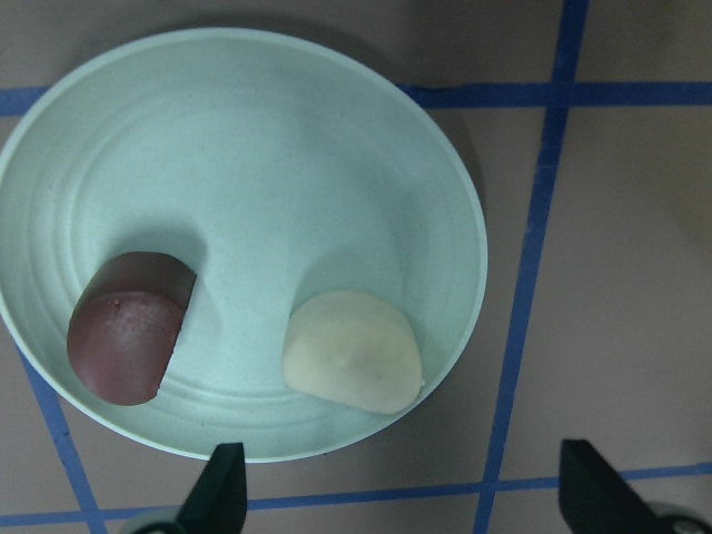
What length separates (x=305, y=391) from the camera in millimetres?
221

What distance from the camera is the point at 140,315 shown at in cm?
19.1

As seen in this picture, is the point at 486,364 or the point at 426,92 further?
the point at 486,364

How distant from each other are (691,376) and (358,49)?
10.11 inches

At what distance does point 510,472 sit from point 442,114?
22.5 cm

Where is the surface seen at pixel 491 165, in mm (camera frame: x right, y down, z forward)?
(57, -44, 221)

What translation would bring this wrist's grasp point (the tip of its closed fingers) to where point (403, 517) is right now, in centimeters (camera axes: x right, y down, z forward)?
(1.6, 10.2, 16.9)

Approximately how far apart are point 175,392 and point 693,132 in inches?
10.44

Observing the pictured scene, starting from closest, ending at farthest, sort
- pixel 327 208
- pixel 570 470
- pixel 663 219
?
pixel 570 470 < pixel 327 208 < pixel 663 219

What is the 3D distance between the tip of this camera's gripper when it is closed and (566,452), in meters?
0.049

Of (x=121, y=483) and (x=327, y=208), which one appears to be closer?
(x=327, y=208)

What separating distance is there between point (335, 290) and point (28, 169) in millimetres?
128

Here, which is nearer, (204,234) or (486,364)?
(204,234)

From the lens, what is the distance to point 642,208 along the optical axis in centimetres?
23.7

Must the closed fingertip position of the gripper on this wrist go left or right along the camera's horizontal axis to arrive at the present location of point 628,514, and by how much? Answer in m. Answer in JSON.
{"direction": "right", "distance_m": 0.045}

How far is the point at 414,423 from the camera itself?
29.0 cm

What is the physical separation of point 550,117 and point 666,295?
12.0 centimetres

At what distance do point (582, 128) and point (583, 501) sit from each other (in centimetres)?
15.1

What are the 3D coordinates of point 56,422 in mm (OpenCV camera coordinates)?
(-157, 79, 267)

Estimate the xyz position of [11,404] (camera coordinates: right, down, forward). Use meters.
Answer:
(-0.175, 0.068, 0.258)

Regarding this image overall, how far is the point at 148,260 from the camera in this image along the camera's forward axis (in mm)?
213

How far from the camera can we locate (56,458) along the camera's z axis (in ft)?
0.915

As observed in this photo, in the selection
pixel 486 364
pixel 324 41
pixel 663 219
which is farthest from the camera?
pixel 486 364

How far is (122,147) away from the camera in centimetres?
19.6

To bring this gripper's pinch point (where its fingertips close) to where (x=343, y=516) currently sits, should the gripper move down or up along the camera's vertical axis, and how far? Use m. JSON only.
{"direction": "down", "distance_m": 0.098}

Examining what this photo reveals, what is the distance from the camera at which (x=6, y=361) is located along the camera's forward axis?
24.6 cm

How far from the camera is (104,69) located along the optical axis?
0.170m
